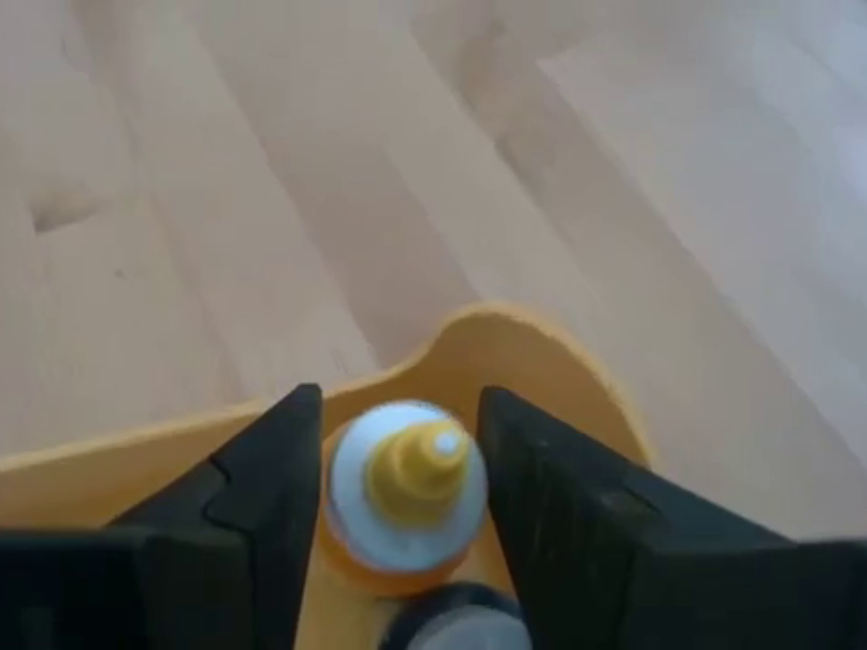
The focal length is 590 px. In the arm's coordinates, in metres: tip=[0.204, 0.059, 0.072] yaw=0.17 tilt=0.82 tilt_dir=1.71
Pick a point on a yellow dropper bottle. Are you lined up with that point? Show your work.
Yellow dropper bottle: at (400, 486)
Where the gripper would land if it went straight down: (404, 423)
Gap right in the picture ≈ -0.004 m
Gap up in the picture ≈ -0.015 m
Picture right, in the arm's axes = (cos(yaw), sin(yaw)) = (cos(0.17), sin(0.17)) = (0.986, 0.169)
Picture up, in the arm's axes = (-sin(yaw), cos(yaw)) = (-0.169, 0.986)
Move = gap right · picture right + gap up · picture up = -0.004 · (0.986, 0.169) + (-0.015) · (-0.169, 0.986) = (-0.001, -0.015) m
Goal = tip + move = (0.204, 0.059) + (-0.001, -0.015) = (0.203, 0.044) m
Distance to move = √((-0.001)² + (-0.015)²) = 0.015 m
Lined up (within 0.02 m)? 0.015 < 0.02, so yes
